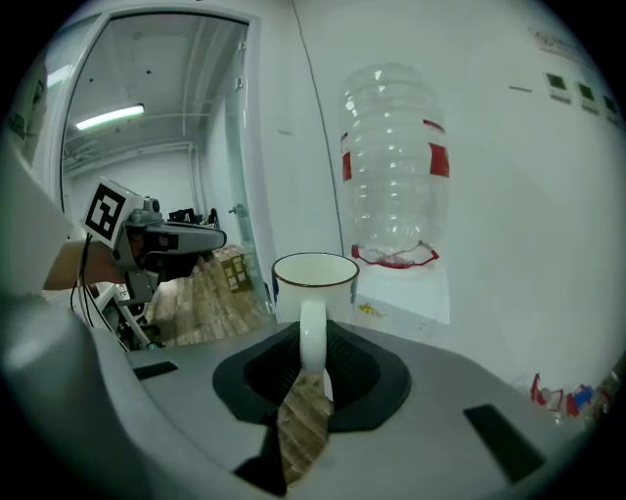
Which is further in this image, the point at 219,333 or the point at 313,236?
the point at 219,333

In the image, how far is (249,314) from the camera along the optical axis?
4.503 ft

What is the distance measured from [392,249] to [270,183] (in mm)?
648

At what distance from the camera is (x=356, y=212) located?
31.7 centimetres

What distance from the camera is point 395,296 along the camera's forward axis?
0.262m

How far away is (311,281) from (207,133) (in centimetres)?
412.6

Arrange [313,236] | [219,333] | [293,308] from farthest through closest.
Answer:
[219,333]
[313,236]
[293,308]

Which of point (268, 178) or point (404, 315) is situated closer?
point (404, 315)

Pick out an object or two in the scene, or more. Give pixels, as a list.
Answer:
- cup [316,284]

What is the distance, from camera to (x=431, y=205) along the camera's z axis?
0.730 feet

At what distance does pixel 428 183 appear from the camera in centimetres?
20.4

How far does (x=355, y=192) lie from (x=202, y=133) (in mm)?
4684

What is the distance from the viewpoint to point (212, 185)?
2703 mm

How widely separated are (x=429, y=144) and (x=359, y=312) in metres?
0.349

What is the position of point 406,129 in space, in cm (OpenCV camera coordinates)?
(15.6, -20.2, 18.3)

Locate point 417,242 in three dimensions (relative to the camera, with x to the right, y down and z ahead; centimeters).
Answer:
(21.5, -1.3, 27.1)

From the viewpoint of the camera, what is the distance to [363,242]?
0.339 meters

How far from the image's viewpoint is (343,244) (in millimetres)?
705
